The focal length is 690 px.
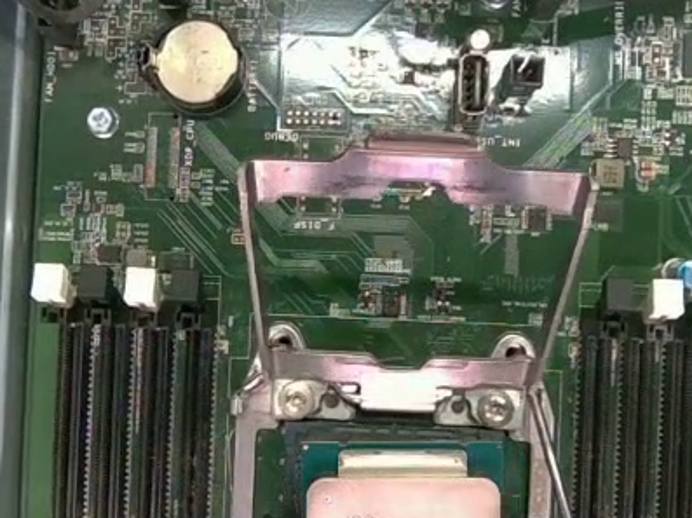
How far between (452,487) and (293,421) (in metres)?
0.041

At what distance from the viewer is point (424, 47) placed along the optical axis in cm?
17.1

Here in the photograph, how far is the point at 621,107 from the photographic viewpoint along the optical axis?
16.8 centimetres

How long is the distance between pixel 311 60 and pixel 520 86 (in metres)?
0.051

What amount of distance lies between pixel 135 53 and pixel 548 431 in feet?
0.449

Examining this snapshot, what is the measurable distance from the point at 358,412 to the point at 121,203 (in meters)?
0.078

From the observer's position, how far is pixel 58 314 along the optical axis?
6.29 inches

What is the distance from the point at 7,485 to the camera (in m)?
0.165

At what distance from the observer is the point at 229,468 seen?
0.166m

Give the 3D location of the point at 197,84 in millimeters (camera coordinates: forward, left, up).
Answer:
(166, 35, 41)

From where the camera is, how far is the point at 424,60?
0.170 metres

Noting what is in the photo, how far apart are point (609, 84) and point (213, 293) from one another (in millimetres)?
110

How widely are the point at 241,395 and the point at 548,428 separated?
74 mm

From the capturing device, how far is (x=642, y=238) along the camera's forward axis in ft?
0.543

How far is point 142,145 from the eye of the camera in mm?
172

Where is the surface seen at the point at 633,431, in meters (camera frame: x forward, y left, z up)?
(0.161, -0.069, -0.041)

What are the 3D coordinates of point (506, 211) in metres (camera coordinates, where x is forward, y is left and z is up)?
(0.167, -0.039, 0.011)

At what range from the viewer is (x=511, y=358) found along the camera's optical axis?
0.165 metres
